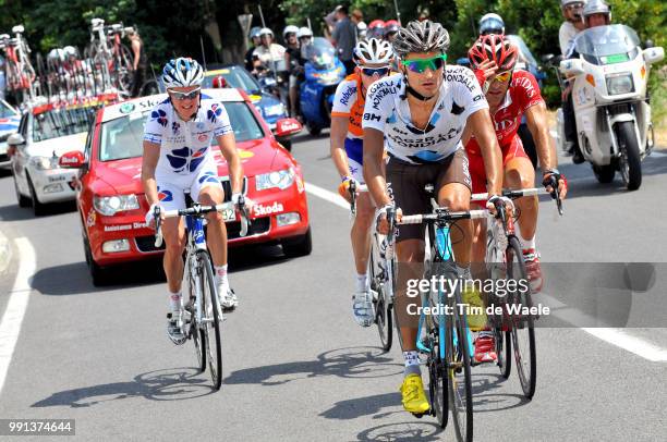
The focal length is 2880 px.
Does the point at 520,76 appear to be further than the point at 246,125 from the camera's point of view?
No

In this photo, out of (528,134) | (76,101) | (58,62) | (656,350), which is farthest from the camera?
(58,62)

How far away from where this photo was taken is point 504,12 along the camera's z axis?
48.4 meters

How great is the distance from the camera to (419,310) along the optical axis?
1437cm

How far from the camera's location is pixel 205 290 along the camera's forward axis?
1767 centimetres

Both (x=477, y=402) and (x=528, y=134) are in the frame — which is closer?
(x=477, y=402)

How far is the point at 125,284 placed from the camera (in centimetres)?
2684

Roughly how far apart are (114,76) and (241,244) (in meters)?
33.4

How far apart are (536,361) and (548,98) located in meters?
31.9

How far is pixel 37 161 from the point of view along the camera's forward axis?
40.4m

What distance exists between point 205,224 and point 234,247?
27.7 ft

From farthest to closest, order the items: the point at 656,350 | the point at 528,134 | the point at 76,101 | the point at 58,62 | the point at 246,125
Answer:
the point at 58,62
the point at 76,101
the point at 246,125
the point at 528,134
the point at 656,350

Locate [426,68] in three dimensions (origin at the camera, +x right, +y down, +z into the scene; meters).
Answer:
(0.46, -0.76, 14.27)

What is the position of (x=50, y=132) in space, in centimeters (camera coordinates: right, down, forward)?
(-411, -129, 4184)

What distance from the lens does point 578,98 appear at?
30.4 metres

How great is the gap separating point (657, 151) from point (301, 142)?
17.3m

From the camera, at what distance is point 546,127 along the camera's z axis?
57.3 feet

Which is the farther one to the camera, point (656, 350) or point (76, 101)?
point (76, 101)

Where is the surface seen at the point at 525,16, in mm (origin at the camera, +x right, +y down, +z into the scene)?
(3286, -3491, 49156)

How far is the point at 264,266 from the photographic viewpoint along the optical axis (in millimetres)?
26891

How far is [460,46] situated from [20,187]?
10.8m

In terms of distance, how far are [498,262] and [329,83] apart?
36.9 meters

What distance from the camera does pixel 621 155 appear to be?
1152 inches
